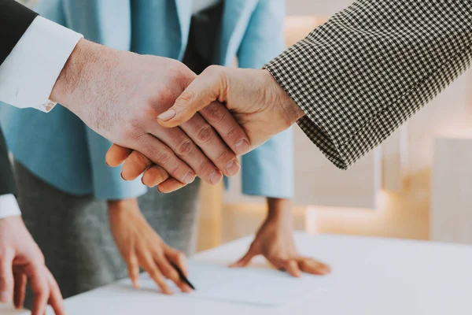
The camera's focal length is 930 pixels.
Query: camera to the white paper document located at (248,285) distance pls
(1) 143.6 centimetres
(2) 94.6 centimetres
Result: 1
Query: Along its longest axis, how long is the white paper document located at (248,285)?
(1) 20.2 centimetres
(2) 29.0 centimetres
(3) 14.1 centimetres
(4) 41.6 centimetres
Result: 2
